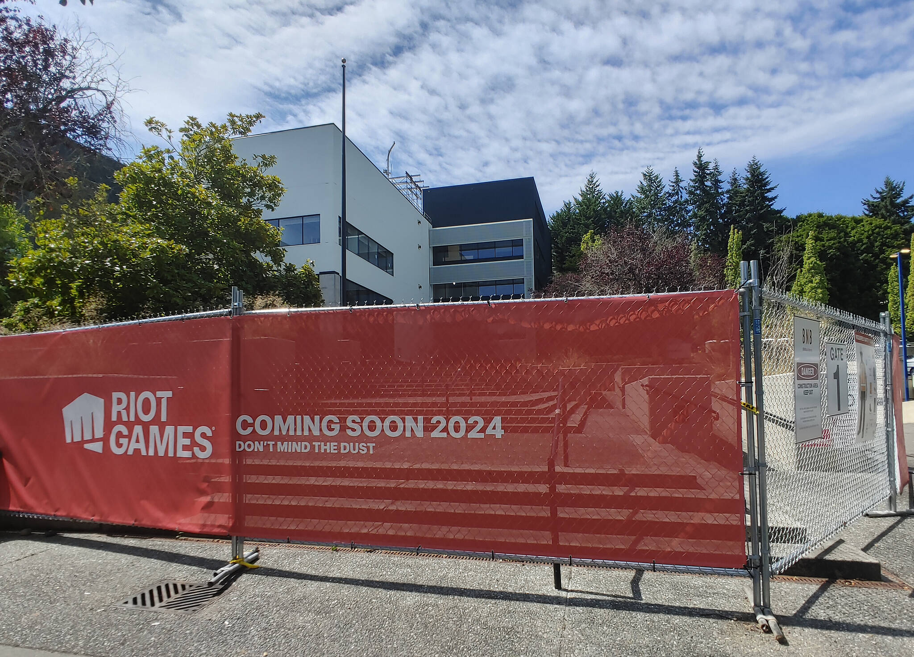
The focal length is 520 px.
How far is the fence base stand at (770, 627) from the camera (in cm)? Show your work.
Edge pixels: (753, 606), (787, 643)
Actual span ≈ 30.7 cm
Span in pixels = √((787 - 753)² + (643 - 606)²) = 50 px
Depth = focal length × actual span / span in pixels = 520 × 30.7 / 50 = 319.3 cm
